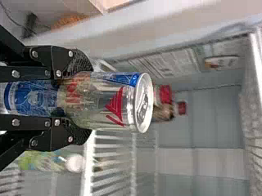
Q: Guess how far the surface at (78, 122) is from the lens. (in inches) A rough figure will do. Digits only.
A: 6
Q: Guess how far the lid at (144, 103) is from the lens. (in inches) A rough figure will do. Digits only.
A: 6
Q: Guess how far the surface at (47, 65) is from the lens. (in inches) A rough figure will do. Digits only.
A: 5
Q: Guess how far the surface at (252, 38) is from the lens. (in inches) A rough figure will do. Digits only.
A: 9
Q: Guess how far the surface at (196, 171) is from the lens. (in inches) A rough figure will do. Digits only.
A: 21
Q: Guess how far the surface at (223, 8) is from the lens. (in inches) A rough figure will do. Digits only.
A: 9
